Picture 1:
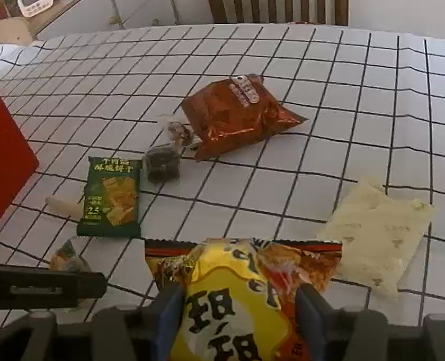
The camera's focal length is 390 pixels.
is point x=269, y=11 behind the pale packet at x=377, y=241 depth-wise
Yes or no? yes
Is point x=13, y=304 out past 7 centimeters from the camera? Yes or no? yes
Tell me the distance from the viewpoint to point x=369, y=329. Along the camera's viewing axis, point x=369, y=329 is 8 centimeters out.
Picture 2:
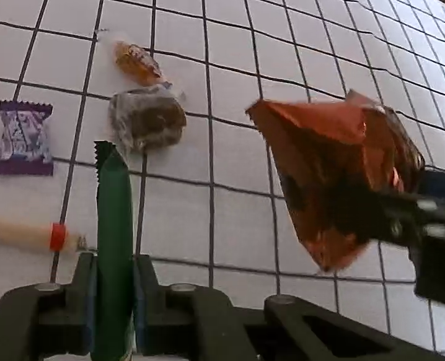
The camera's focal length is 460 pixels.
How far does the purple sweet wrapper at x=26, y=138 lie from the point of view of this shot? The depth of the purple sweet wrapper at x=26, y=138 is 22 centimeters.
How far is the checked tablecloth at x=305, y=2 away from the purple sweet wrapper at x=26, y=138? The real-world distance between the checked tablecloth at x=305, y=2 and the purple sweet wrapper at x=26, y=138 is approximately 29 centimeters.
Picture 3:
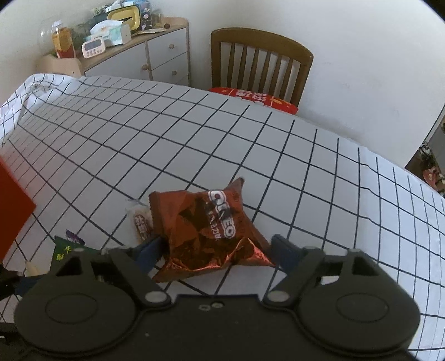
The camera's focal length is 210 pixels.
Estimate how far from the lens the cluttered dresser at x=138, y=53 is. From where the picture was taken, the cluttered dresser at x=138, y=53 is about 59 centimeters away.
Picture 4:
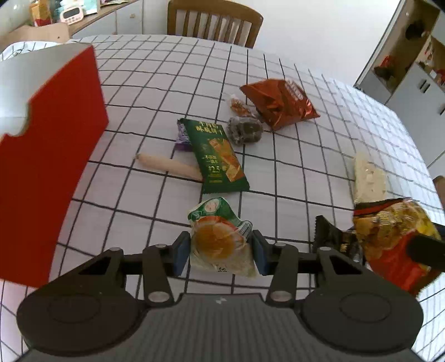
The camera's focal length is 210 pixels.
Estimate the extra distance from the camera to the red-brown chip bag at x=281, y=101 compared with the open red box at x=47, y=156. The red-brown chip bag at x=281, y=101 is farther from the camera than the open red box at x=47, y=156 by 12 centimeters.
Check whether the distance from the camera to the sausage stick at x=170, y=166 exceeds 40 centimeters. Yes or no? no
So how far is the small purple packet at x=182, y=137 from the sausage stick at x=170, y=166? The small purple packet at x=182, y=137 and the sausage stick at x=170, y=166 are 4 centimeters apart.
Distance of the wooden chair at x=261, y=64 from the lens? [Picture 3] Judging by eye, the wooden chair at x=261, y=64 is 77 centimeters from the camera.
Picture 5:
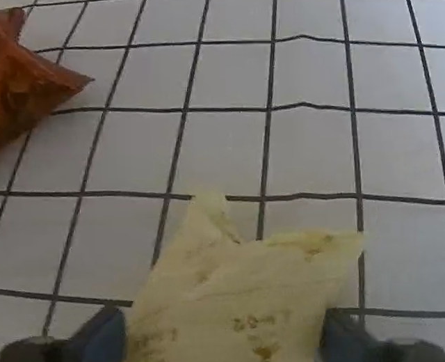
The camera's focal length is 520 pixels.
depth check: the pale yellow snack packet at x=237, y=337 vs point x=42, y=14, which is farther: Of the pale yellow snack packet at x=237, y=337 and point x=42, y=14, the camera is farther from point x=42, y=14.
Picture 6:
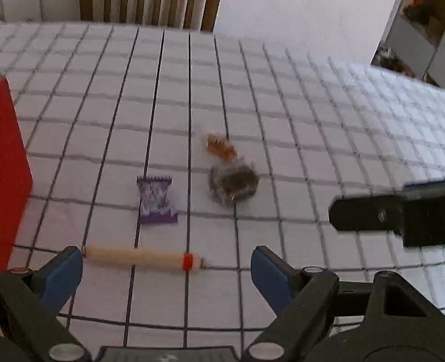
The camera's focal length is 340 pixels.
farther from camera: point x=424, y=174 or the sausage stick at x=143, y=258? Looking at point x=424, y=174 and the sausage stick at x=143, y=258, the one further back is point x=424, y=174.
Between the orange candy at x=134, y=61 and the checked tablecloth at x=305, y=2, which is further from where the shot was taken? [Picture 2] Ranking the checked tablecloth at x=305, y=2 and the orange candy at x=134, y=61 by depth, the farther comes out as the checked tablecloth.
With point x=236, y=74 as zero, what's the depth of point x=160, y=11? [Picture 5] The depth offset of point x=160, y=11 relative to point x=236, y=74 is 4 centimeters.
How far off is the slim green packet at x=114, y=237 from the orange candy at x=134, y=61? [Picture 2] A straight line from the orange candy at x=134, y=61 to the slim green packet at x=114, y=237 would be 17 centimeters long.
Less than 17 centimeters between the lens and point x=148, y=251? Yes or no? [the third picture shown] yes
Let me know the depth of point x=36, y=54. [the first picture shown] Point x=36, y=54 lies at roughly 66 centimeters from the camera.
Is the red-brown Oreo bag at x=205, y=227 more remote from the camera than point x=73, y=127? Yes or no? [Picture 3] no
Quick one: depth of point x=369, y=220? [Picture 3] The estimated depth of point x=369, y=220 from the camera is 20 centimeters.
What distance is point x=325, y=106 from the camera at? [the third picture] The camera is separated from point x=325, y=106 by 80 centimeters.
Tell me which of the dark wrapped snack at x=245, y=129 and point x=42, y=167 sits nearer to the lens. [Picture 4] Looking at the dark wrapped snack at x=245, y=129 and point x=42, y=167, the camera sits closer to point x=42, y=167.
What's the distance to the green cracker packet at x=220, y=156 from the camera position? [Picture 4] From where the picture was taken, the green cracker packet at x=220, y=156 is about 20 centimeters away.
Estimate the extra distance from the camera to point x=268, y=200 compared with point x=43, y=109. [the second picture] How much farther point x=268, y=200 is than point x=43, y=109 from the camera: 4 centimeters.
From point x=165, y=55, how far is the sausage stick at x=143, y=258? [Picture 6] The 3D distance between point x=165, y=55 and the sausage stick at x=143, y=258 comes to 29 centimeters.
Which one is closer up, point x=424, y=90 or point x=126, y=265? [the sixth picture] Of point x=424, y=90 and point x=126, y=265, nearest the camera position is point x=126, y=265.
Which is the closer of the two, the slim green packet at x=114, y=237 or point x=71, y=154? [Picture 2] Out of the slim green packet at x=114, y=237 and point x=71, y=154, closest to the camera is the slim green packet at x=114, y=237.
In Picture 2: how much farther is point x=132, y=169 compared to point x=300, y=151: Point x=132, y=169 is farther from the camera than point x=300, y=151 by 6 centimeters.
